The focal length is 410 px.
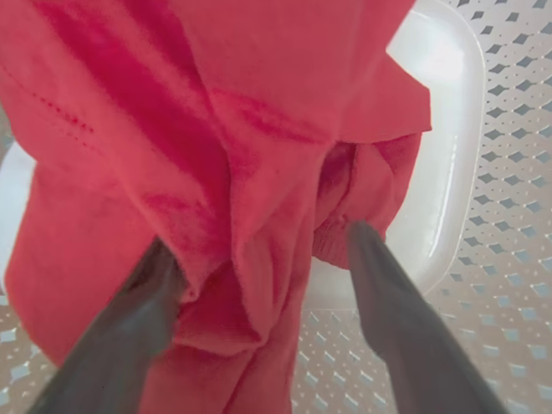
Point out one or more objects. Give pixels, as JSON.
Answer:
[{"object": "red garment", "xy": [177, 88]}]

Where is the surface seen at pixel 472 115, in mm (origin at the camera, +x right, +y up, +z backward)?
(120, 56, -250)

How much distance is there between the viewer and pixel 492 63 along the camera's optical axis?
0.24 metres

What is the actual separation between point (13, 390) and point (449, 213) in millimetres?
240

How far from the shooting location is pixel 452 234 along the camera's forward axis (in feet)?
0.84

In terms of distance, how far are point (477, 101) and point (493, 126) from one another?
0.02 meters

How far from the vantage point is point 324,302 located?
0.23 meters

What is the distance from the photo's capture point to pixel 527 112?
0.22m

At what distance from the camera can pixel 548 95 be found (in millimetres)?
209

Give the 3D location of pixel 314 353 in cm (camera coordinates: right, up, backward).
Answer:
(1.8, -7.1, -19.8)

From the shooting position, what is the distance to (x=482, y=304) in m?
0.22

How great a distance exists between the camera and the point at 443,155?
257 mm

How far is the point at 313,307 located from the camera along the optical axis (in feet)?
0.76
